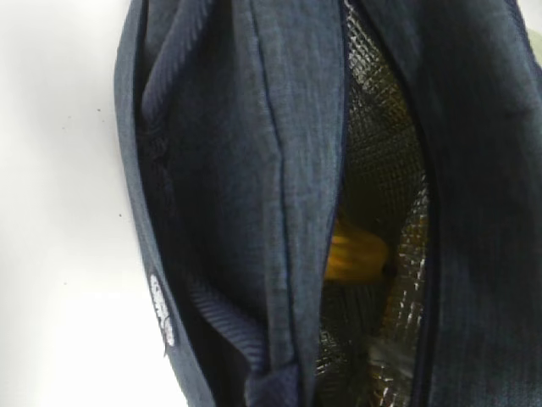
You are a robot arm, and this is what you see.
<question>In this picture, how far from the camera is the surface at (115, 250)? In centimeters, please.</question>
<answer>28.4</answer>
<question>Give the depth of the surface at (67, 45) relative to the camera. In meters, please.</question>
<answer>0.294</answer>
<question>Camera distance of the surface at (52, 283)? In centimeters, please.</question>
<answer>27.5</answer>
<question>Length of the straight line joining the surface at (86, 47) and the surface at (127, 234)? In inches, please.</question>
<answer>5.3</answer>
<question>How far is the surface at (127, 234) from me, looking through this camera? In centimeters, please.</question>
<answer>28.7</answer>
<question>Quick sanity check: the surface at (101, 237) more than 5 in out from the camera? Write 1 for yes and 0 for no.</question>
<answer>1</answer>
